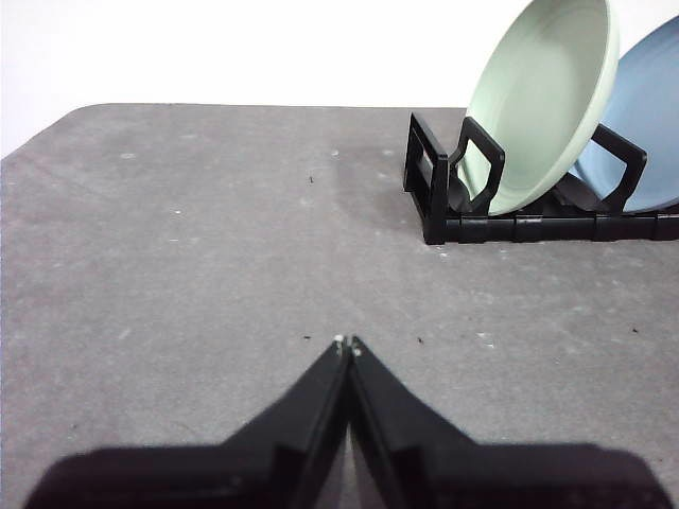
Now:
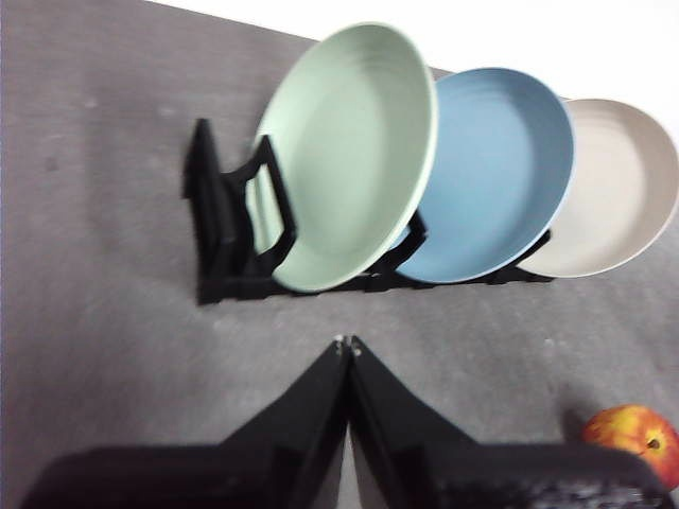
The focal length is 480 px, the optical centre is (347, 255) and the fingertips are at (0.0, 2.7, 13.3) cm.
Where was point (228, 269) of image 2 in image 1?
[446, 210]
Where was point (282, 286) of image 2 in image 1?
[500, 227]
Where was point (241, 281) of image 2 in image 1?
[460, 222]
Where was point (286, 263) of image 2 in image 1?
[500, 199]
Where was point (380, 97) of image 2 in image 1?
[565, 43]
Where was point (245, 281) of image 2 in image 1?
[464, 222]
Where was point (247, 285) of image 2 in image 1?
[466, 226]
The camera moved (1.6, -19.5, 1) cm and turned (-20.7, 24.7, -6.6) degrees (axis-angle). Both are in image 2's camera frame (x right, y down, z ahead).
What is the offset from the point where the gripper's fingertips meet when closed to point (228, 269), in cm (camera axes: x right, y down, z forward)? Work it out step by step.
Match in image 1: (446, 210)
Lens distortion: small
Without the rotation = (446, 210) rotated by (20.7, -24.7, 6.6) degrees = (249, 18)
Parallax in y = 18 − 269 = -251 px
Pixels from centre = 18 − 255 = -237 px
Depth = (focal length × move down − pixels from centre × move ahead) ÷ parallax = (480 × (-19.5) − (-237) × 1) ÷ (-251) = (-9360 − (-237)) ÷ (-251) = -9123 ÷ (-251) = 36.3 cm
Right of the camera = (x − centre x) × depth ÷ focal length = (228 − 347) × 36.3 ÷ 480 = -9.0 cm
Down from the camera = (y − centre y) × depth ÷ focal length = (269 − 255) × 36.3 ÷ 480 = 1.1 cm
Offset = (right, down, depth) − fingertips = (-9.0, 1.1, 36.3) − (0.0, 2.7, 13.3) = (-9.0, -1.6, 23.0) cm
Between the fingers? no
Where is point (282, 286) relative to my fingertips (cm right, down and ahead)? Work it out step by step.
Match in image 1: (500, 227)
Lens distortion: small
Without the rotation = (500, 227) rotated by (20.7, -24.7, 6.6) degrees = (303, 51)
Parallax in y = 51 − 286 = -235 px
Pixels from centre = 51 − 255 = -204 px
Depth = (focal length × move down − pixels from centre × move ahead) ÷ parallax = (480 × (-19.5) − (-204) × 1) ÷ (-235) = (-9360 − (-204)) ÷ (-235) = -9156 ÷ (-235) = 39.0 cm
Right of the camera = (x − centre x) × depth ÷ focal length = (282 − 347) × 39.0 ÷ 480 = -5.3 cm
Down from the camera = (y − centre y) × depth ÷ focal length = (286 − 255) × 39.0 ÷ 480 = 2.5 cm
Offset = (right, down, depth) − fingertips = (-5.3, 2.5, 39.0) − (0.0, 2.7, 13.3) = (-5.3, -0.2, 25.7) cm
Between the fingers? no
